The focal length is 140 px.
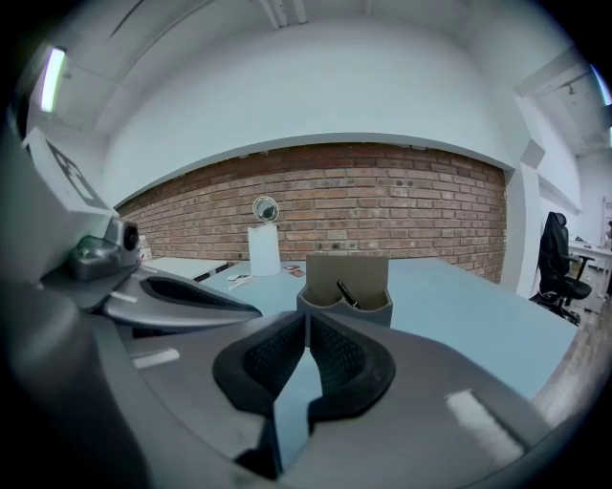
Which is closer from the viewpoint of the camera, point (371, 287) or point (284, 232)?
point (371, 287)

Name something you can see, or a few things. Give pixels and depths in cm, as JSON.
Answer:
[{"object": "pen holder", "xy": [330, 272], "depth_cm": 26.5}]

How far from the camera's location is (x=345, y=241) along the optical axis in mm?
774

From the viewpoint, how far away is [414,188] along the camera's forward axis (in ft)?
2.232

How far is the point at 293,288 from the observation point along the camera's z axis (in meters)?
0.475

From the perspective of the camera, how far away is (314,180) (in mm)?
753

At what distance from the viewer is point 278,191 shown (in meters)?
0.789

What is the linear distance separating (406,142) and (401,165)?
0.132 metres

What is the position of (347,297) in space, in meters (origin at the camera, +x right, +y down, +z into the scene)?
(0.067, 0.092, 0.227)

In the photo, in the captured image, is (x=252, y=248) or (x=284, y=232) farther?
(x=284, y=232)

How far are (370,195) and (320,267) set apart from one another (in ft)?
2.066

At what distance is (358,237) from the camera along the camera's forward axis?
0.761 m

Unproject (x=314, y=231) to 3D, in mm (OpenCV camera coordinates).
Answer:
(36, -61, 792)

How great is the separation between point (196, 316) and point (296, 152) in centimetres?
87.9

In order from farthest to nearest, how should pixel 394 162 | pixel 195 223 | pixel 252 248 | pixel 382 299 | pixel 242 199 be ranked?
pixel 195 223 > pixel 242 199 > pixel 394 162 > pixel 252 248 > pixel 382 299

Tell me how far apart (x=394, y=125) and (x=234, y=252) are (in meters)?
1.172

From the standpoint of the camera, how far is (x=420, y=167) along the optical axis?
2.153 feet

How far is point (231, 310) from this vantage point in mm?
86
